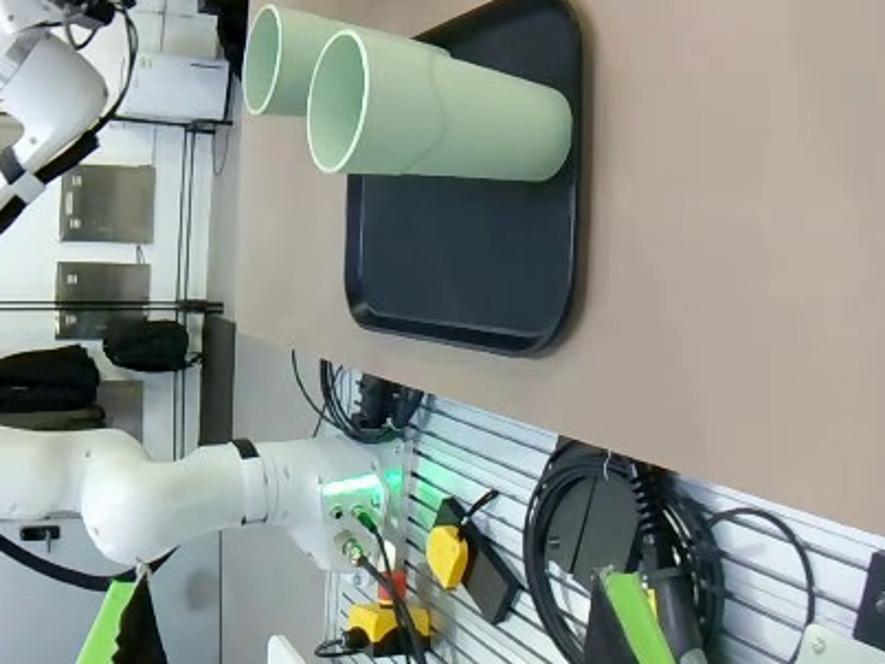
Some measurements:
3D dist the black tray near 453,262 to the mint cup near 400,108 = 22.0 centimeters
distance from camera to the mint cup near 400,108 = 42.8 centimeters
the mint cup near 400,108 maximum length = 17.0 centimeters
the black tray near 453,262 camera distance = 63.2 centimeters
